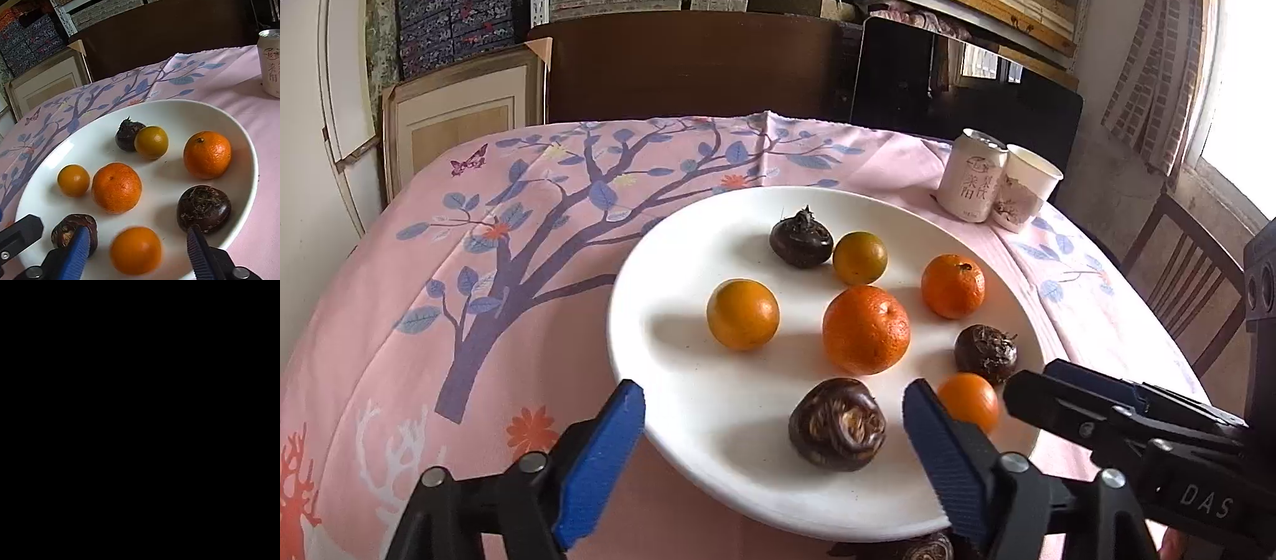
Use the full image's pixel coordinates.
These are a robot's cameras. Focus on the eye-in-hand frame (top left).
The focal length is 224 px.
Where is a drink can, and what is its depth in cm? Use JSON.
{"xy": [279, 63], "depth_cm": 21.8}
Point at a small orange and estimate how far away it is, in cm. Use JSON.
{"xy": [136, 250], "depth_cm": 14.7}
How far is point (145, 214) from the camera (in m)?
0.202
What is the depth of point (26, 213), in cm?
22.9
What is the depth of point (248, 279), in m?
0.065
